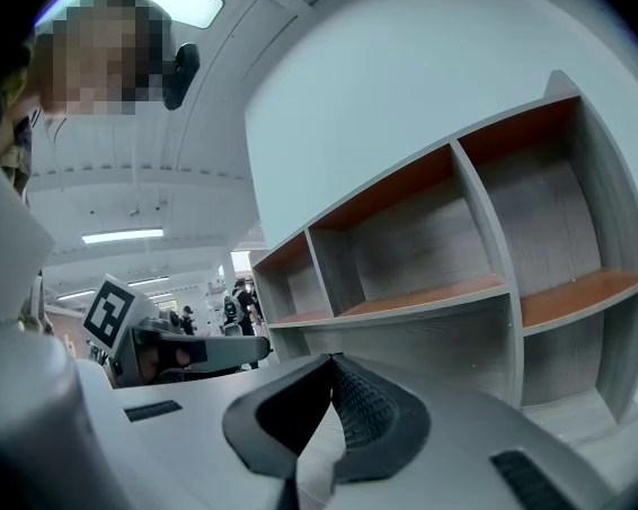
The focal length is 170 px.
Relative to the camera, point <344, 248> sits at a depth of 17.3 inches.
The camera sees point <464, 197> at a depth of 10.0 inches.
The camera sees point <417, 236> at a depth of 13.1 inches.
